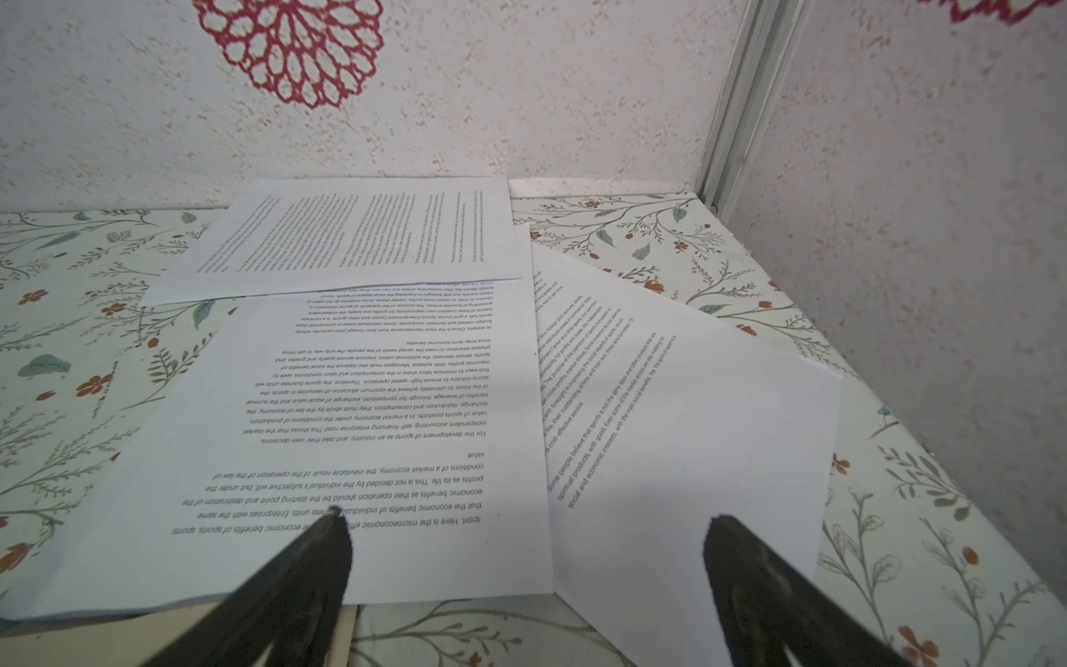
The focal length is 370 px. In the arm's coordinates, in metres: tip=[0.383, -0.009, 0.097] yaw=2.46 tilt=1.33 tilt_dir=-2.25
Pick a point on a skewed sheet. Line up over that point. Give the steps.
Skewed sheet: at (681, 432)
Spot straight below the gripper: (527, 631)
Error right in the image ≈ 0.090 m
Error up in the image ≈ 0.086 m
Image right, in the arm's axes = (cos(yaw), sin(yaw)) = (cos(2.46), sin(2.46)) = (-0.777, 0.630)
Image up, in the arm's axes = (-sin(yaw), cos(yaw)) = (-0.630, -0.777)
Move = error right × image right + error up × image up = 0.090 × (-0.777, 0.630) + 0.086 × (-0.630, -0.777) = (-0.124, -0.010) m
Target = tip + move = (0.383, -0.009) + (-0.124, -0.010) = (0.259, -0.019) m
Distance to move = √((-0.124)² + (-0.010)²) = 0.124 m
Lined up before the move (within 0.02 m)? 0.124 ≥ 0.02, so no
